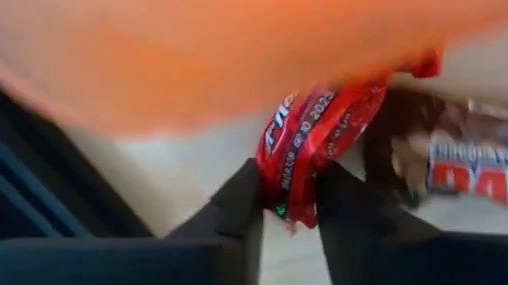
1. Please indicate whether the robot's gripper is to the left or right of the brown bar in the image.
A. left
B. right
A. left
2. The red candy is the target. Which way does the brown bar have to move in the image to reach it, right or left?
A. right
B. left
B. left
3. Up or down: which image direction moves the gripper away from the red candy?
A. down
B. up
A. down
